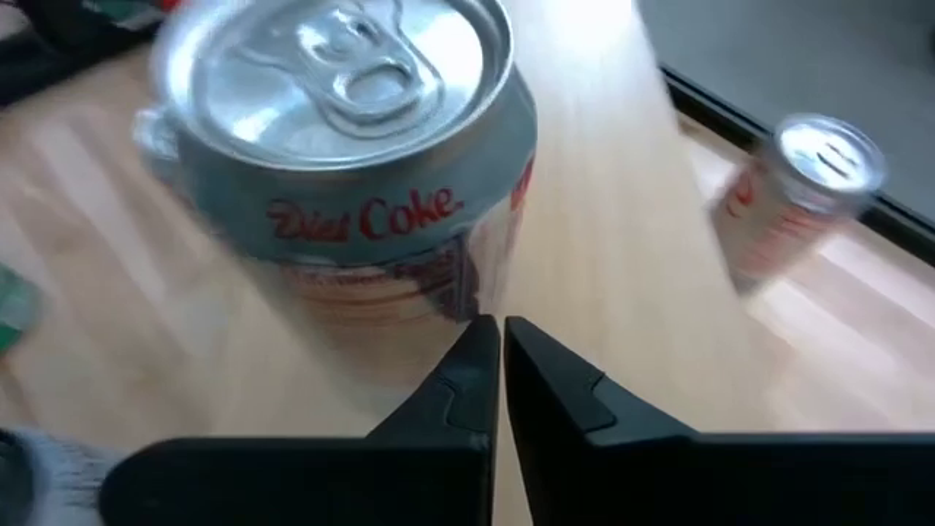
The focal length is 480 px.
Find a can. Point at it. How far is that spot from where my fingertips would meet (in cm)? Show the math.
Where the fingertips would meet: at (511, 339), depth ~ 10.9 cm
Can: at (804, 187), depth ~ 25.3 cm
Forward = object depth - fingertip depth = 25.3 - 10.9 = 14.4 cm
Right of the fingertips ~ 17.2 cm
Down from the fingertips ~ -5.6 cm
Straight-line distance = sqrt(forward**2 + right**2 + down**2) = sqrt(14.4**2 + 17.2**2 + (-5.6)**2) = 23.1 cm
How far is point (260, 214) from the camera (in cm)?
8.7
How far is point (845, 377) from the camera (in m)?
0.320
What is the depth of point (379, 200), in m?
0.086
